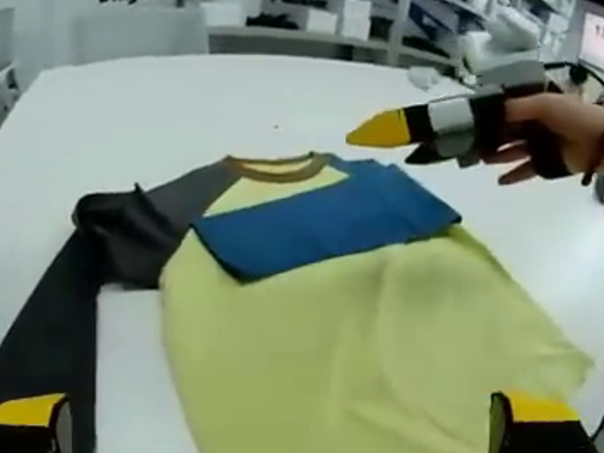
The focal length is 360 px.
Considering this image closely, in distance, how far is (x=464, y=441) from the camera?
0.207m

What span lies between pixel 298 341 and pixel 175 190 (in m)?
0.224

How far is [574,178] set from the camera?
0.758m

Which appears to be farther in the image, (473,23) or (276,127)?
(473,23)

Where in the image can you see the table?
(144, 103)

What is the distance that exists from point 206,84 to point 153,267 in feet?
1.847

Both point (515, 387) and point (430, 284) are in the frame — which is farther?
point (430, 284)

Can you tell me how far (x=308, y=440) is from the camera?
0.201m

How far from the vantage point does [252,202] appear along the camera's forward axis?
0.390 metres

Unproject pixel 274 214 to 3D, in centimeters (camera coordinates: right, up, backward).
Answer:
(-2.8, 1.2, -37.7)

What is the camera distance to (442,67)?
3.139 m

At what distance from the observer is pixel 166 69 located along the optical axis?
812 mm

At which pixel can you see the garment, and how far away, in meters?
(332, 342), 0.265 meters

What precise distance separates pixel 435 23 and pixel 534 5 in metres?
1.729

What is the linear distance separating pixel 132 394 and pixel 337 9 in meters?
2.725

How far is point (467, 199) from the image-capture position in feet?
1.647

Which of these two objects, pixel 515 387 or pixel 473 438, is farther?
pixel 515 387

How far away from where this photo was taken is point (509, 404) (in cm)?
8.3

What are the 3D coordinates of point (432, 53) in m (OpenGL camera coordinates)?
(1.145, 1.489, -2.756)
